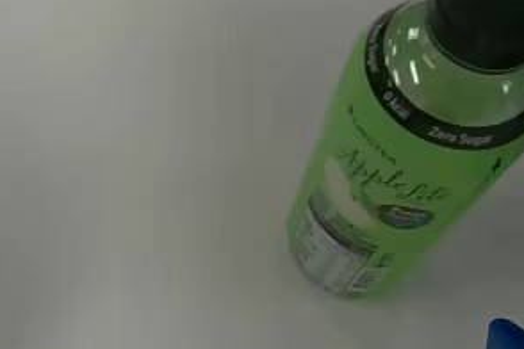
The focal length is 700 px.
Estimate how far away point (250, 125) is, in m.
0.389
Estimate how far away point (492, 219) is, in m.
0.374
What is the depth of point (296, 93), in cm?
40.1
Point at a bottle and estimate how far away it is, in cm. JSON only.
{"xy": [417, 143], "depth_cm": 20.5}
